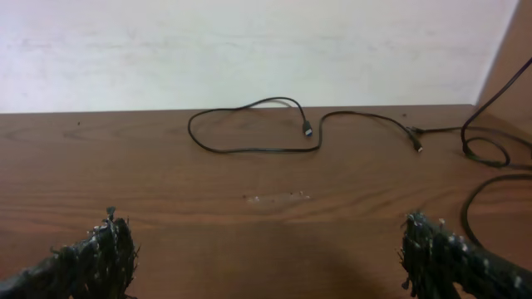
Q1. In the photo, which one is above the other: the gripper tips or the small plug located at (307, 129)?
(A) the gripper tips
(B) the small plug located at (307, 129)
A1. B

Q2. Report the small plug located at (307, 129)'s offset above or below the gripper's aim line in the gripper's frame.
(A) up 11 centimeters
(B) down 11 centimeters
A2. B

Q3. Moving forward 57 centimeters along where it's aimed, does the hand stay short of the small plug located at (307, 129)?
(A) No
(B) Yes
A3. A

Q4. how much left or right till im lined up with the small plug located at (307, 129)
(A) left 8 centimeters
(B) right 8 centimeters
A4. B

